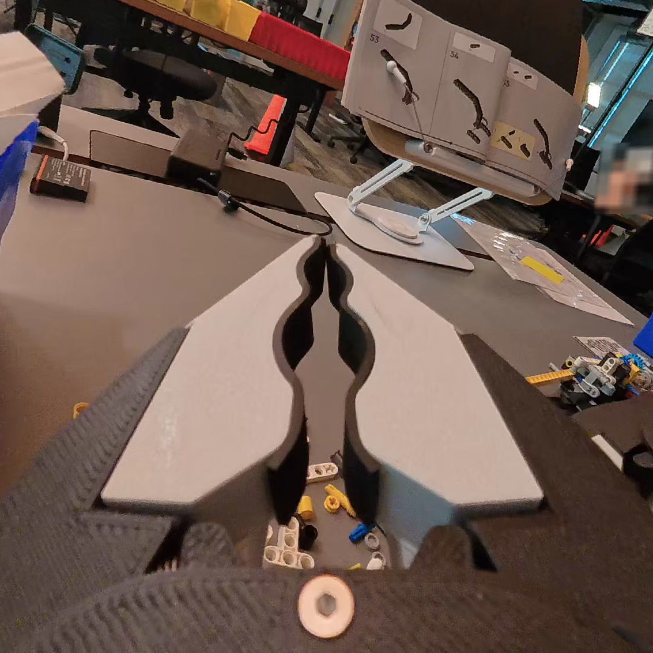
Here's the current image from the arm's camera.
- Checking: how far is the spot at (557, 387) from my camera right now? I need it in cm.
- 47 cm
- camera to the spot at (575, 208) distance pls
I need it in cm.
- 297 cm
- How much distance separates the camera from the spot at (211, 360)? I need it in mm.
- 90 mm
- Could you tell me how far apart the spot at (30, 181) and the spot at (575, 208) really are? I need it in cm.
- 327 cm
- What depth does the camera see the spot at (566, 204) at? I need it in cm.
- 301 cm
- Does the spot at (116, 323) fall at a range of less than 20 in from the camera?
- Yes
